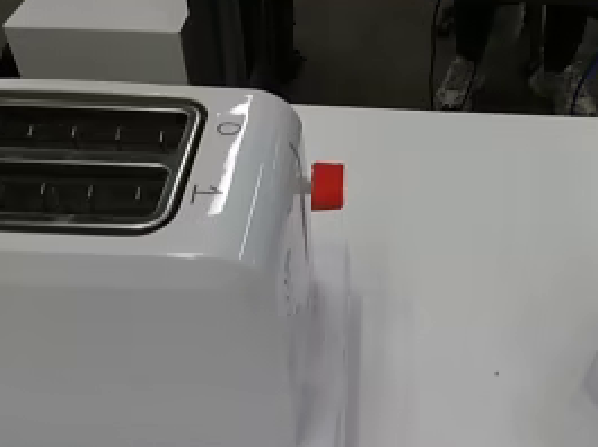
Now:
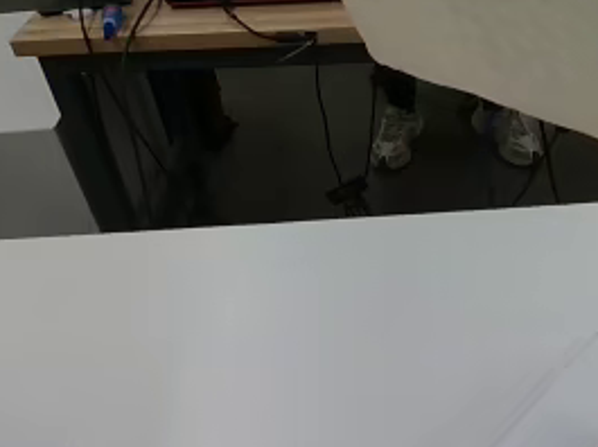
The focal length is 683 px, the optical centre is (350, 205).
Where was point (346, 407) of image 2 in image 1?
[547, 248]
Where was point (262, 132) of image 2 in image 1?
[329, 69]
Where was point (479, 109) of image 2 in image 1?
[539, 71]
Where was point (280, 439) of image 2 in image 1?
[497, 264]
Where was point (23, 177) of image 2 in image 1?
[141, 75]
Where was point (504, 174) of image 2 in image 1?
hidden
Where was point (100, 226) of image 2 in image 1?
hidden
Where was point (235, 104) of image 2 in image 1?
[303, 41]
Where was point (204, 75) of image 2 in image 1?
[285, 6]
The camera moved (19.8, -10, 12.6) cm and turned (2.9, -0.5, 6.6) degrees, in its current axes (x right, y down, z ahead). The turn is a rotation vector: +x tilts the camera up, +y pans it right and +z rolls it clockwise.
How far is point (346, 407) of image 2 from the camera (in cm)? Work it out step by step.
Same point in image 1: (547, 248)
Lens distortion: small
Corrected for the turn = (547, 248) rotated by (-2.9, 0.5, -6.6) degrees = (560, 259)
Shift in x = 560 - 346 = 214 px
Pixels from centre = 560 - 350 = 210 px
Depth = (focal length · move right - pixels from centre · move ahead) / shift = (683 · 19.8 - 210 · 12.6) / 214 = (13523.4 - 2646) / 214 = 10877.4 / 214 = 50.8 cm
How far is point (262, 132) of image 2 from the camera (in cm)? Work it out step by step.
Same point in image 1: (329, 69)
Lens distortion: small
Corrected for the turn = (329, 69) rotated by (-2.9, 0.5, -6.6) degrees = (322, 108)
Shift in x = 322 - 262 = 60 px
Pixels from centre = 322 - 350 = -28 px
Depth = (focal length · move right - pixels from centre · move ahead) / shift = (683 · 19.8 - (-28) · 12.6) / 60 = (13523.4 - (-352.8)) / 60 = 13876.2 / 60 = 231.3 cm
